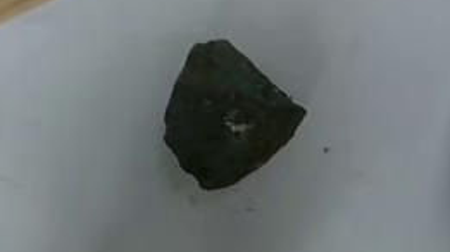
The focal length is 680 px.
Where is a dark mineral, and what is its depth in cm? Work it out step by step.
Location: (228, 113)
Endpoints: (178, 162), (260, 71)
Size in the image = sqrt((260 - 178)^2 + (162 - 71)^2) = 122 px
Physical size: about 2.2 cm
Depth = focal length * physical size / size in the image = 680 * 2.2 / 122 = 12.3 cm
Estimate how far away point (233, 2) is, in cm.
12.9
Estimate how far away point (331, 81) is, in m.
0.133
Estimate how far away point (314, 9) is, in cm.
12.9
